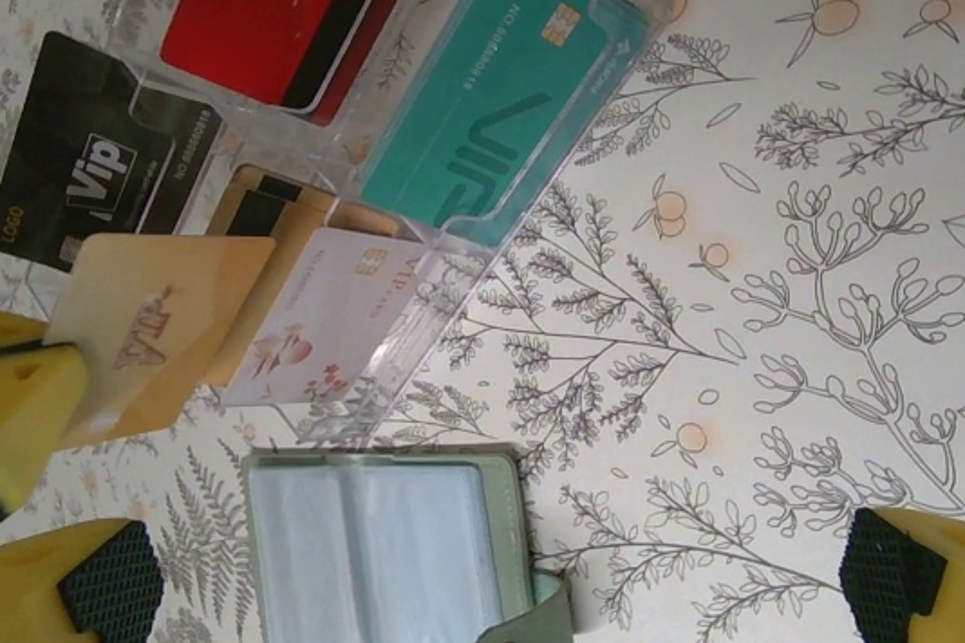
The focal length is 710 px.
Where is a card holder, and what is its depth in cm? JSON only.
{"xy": [391, 566], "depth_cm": 27.3}
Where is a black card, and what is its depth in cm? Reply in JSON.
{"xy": [98, 165], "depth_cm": 23.2}
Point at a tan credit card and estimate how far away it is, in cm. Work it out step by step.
Pixel: (150, 304)
Endpoints: (70, 445), (183, 237)
Size in the image = √((183 − 70)² + (445 − 237)²) = 237 px
True size ≈ 6.8 cm
Distance = focal length × true size / size in the image = 710 × 6.8 / 237 = 20.4 cm
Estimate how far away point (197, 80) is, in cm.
21.8
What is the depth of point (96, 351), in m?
0.190
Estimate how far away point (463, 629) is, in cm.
25.3
